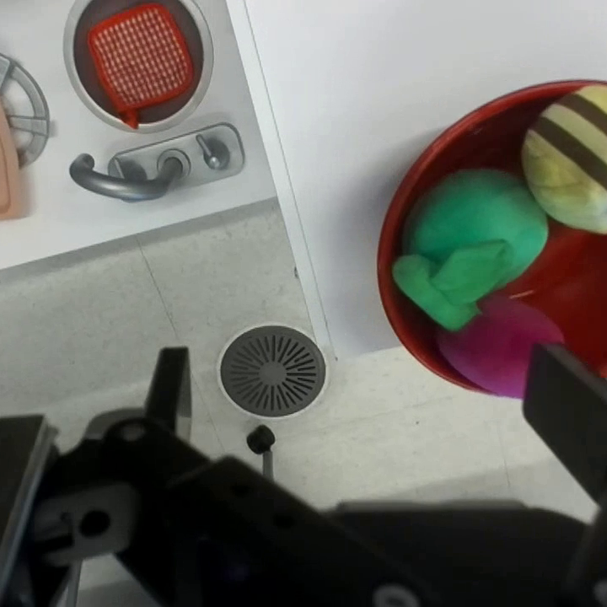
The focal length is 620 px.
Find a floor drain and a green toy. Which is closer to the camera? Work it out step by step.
Floor drain: at (271, 359), depth ~ 133.9 cm
Green toy: at (476, 222), depth ~ 28.8 cm
Compare the depths: 28.8 < 133.9
Closer to the camera: green toy
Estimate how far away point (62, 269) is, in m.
1.26
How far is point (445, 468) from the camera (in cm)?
145.8
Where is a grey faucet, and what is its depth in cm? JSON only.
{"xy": [128, 188], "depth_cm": 57.1}
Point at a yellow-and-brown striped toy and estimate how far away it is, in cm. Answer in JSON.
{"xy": [593, 158], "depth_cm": 24.3}
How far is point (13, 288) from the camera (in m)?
1.28
